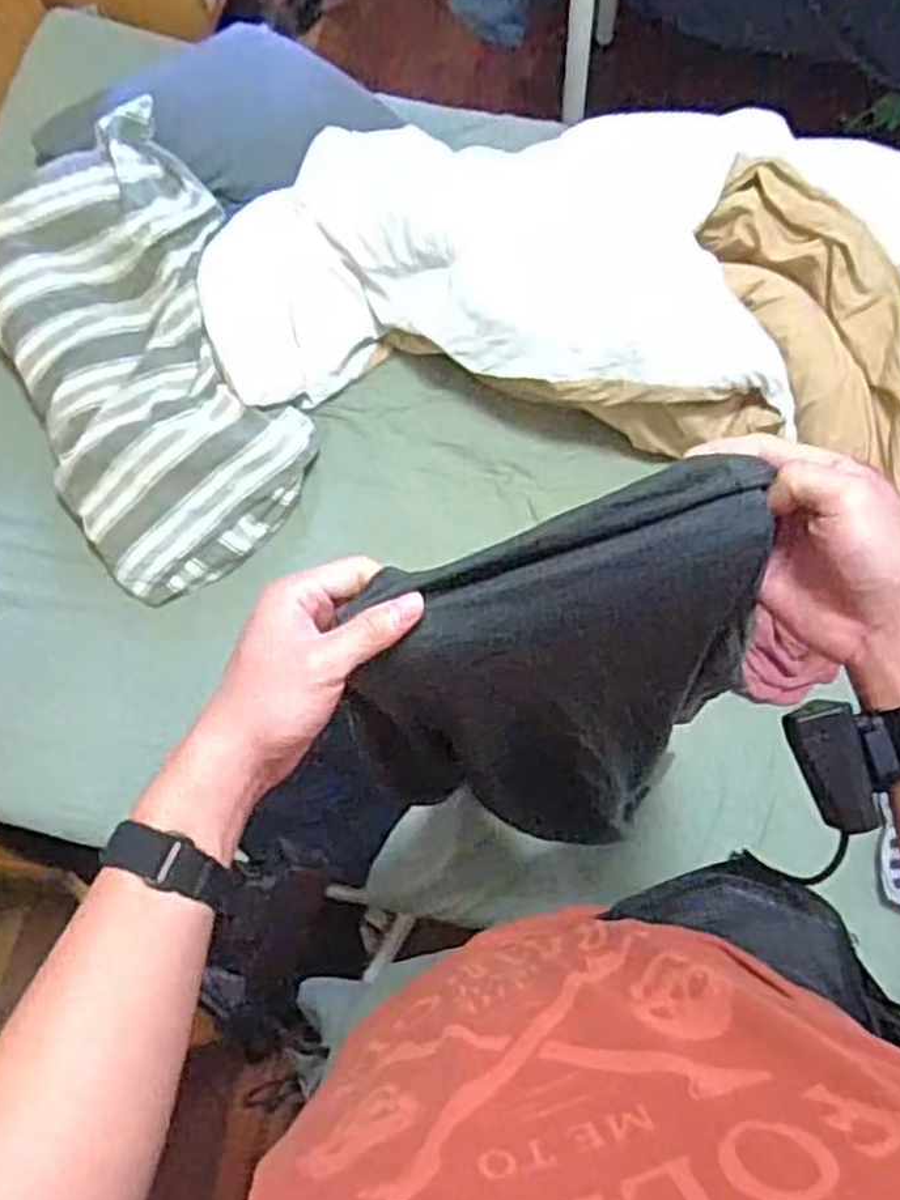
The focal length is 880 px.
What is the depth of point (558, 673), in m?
0.544
